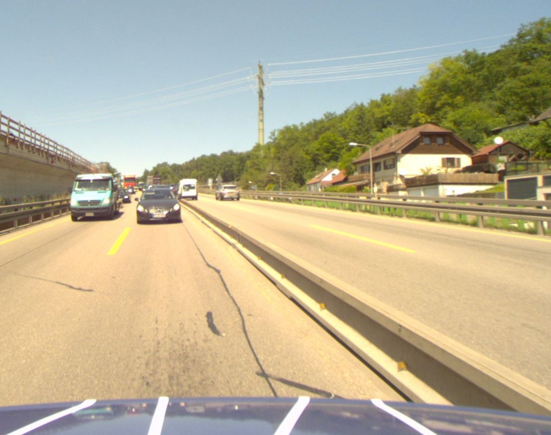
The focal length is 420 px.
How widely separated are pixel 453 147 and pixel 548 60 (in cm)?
4818

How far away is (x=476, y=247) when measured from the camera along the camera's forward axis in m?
11.4

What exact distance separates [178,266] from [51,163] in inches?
1123

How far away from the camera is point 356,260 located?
9596 mm

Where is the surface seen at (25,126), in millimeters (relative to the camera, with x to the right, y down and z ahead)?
(-16022, -5770, 23169)

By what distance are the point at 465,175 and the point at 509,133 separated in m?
18.4

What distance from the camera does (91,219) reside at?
19652mm

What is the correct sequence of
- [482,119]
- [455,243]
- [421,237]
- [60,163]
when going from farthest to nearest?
1. [482,119]
2. [60,163]
3. [421,237]
4. [455,243]

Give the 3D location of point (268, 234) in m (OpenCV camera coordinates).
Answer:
(-0.43, 0.54, 13.82)

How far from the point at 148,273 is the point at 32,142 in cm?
2296

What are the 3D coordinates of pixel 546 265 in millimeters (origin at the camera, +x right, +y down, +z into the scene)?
(4718, 841, 9436)

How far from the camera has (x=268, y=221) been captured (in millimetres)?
18318

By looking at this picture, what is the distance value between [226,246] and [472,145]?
54.3 meters

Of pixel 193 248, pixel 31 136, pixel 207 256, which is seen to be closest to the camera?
pixel 207 256

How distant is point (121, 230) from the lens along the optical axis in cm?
1462

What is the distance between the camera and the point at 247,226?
16.3 metres

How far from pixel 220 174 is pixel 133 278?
55.9 m

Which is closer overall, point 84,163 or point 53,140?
point 53,140

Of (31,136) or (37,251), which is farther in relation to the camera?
(31,136)

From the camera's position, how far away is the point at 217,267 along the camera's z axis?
27.4 feet

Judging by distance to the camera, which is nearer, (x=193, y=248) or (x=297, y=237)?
(x=193, y=248)

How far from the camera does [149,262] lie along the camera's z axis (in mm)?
8542

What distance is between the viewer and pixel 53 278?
697 centimetres
